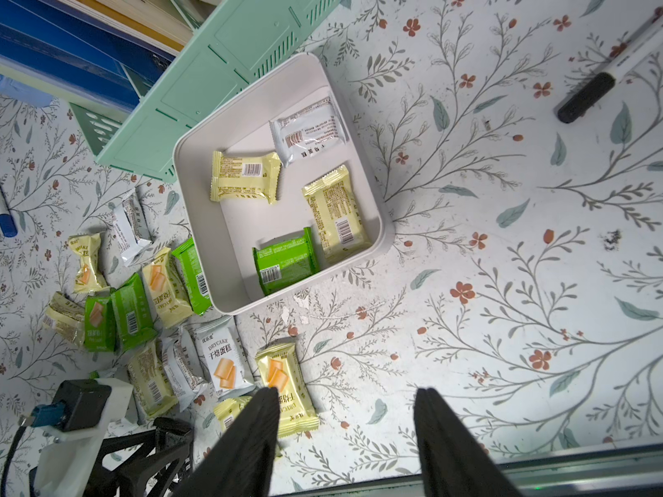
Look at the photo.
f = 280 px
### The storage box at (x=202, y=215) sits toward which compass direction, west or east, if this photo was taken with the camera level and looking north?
West.

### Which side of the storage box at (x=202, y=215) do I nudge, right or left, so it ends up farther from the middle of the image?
Right.

